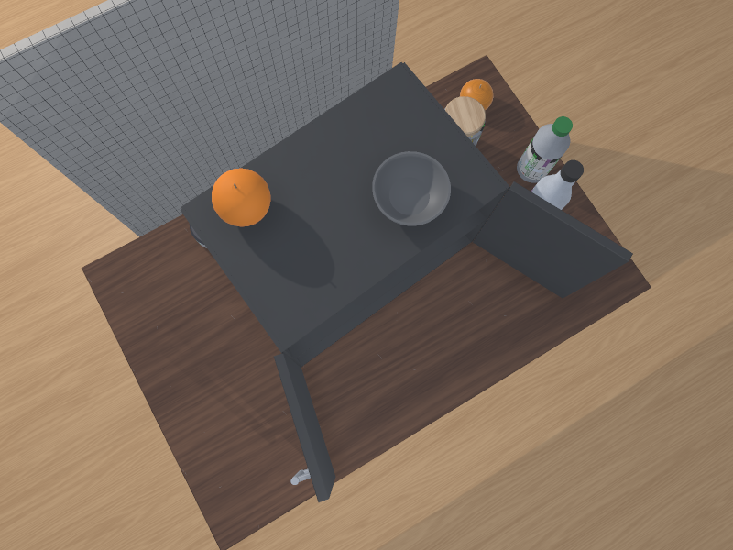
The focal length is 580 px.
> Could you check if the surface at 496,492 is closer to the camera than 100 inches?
Yes
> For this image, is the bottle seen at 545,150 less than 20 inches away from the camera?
No
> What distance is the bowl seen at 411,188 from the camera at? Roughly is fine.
32 inches
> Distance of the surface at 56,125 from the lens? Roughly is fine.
47 inches
